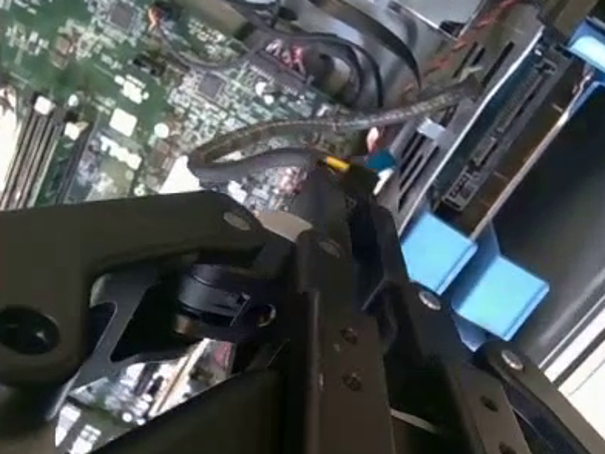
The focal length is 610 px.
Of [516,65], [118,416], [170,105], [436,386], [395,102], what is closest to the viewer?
[436,386]

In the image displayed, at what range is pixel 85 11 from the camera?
340 millimetres

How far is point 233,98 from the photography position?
0.341 meters

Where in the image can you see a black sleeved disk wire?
[420,111]

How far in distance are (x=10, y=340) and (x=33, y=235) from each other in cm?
1.8

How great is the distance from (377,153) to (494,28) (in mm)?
74

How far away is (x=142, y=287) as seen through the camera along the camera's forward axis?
0.097 meters

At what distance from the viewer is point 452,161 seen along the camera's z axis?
20.5 cm

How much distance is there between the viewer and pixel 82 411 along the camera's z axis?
17.38 inches

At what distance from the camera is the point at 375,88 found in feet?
1.076

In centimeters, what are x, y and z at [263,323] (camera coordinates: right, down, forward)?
(-0.7, 1.8, 11.4)

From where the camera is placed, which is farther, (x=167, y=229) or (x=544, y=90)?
(x=544, y=90)

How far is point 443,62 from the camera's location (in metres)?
0.250

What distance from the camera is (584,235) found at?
0.237 metres

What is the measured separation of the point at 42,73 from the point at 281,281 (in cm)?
30.2

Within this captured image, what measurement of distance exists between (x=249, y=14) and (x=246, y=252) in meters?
0.245

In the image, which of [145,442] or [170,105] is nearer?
[145,442]

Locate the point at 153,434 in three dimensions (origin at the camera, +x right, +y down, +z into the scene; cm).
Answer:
(-1.7, 2.4, 7.1)
